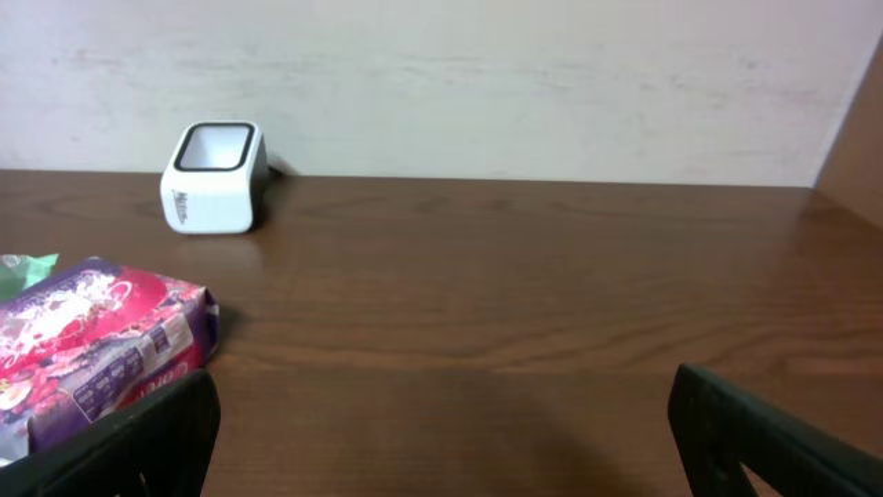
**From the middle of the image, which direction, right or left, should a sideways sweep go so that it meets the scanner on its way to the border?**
left

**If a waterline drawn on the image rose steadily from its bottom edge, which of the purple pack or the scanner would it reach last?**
the scanner

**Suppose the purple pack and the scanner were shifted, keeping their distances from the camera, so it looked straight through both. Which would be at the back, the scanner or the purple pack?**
the scanner

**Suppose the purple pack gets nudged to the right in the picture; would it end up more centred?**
yes

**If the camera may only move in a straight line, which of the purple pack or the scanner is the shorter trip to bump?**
the purple pack

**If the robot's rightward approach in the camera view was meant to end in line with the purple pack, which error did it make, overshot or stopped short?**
overshot

